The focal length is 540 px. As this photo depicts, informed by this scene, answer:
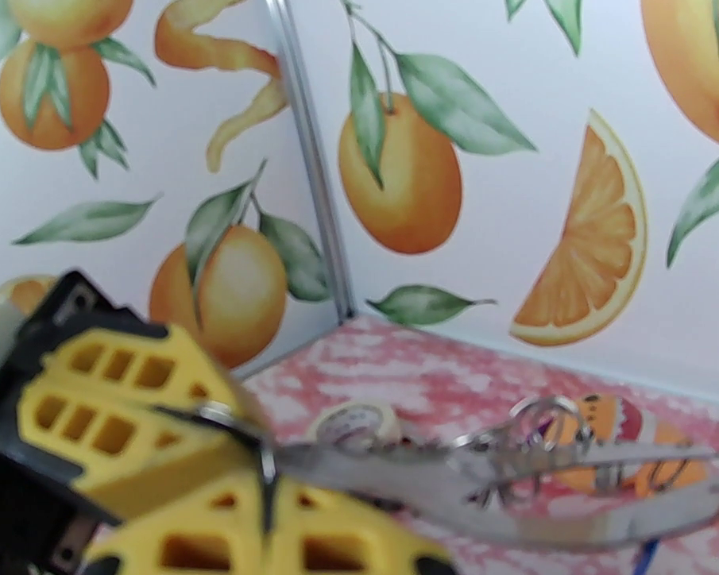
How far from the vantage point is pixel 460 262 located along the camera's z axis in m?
0.840

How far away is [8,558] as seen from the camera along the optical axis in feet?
1.332

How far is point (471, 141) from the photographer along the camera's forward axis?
2.411ft

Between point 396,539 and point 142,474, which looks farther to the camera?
point 142,474

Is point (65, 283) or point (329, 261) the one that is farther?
point (329, 261)

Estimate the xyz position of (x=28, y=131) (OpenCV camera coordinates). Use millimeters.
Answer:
(-477, -224, 638)

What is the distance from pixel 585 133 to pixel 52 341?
63.4 centimetres

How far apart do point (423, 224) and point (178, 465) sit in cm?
79.1

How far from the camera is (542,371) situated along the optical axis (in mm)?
730

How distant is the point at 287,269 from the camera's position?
1.000 metres

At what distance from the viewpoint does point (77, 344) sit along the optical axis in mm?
127

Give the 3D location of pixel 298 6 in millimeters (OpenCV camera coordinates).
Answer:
(-97, -505, 858)

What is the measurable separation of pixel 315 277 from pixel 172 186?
347mm

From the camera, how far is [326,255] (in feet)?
3.467

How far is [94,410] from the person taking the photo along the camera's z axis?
0.111 metres

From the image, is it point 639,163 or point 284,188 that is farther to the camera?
point 284,188

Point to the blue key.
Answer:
(644, 560)

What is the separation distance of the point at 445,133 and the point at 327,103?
0.862ft
